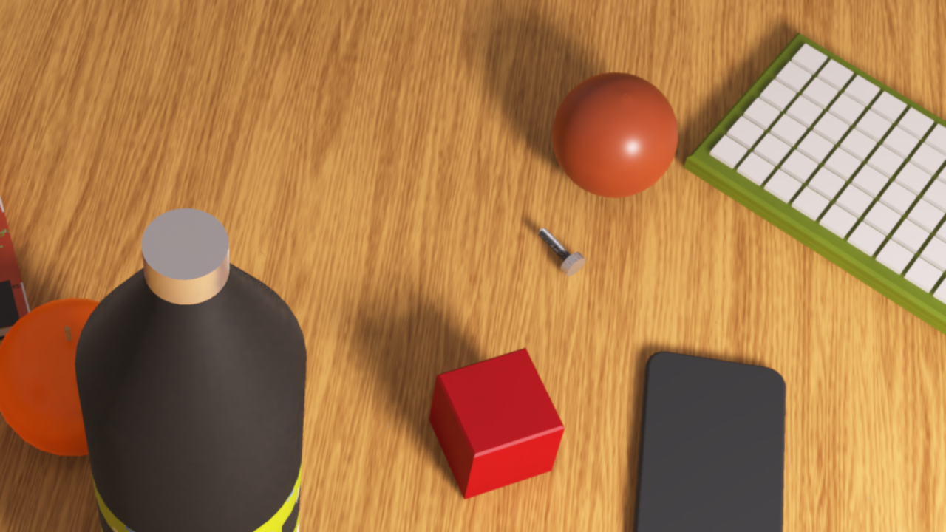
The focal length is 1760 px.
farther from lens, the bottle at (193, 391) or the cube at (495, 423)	the cube
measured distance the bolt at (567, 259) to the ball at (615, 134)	2.9 inches
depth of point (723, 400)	37.4 inches
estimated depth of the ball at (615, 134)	38.3 inches
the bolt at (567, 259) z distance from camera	38.8 inches
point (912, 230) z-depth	40.0 inches
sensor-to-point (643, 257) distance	39.7 inches
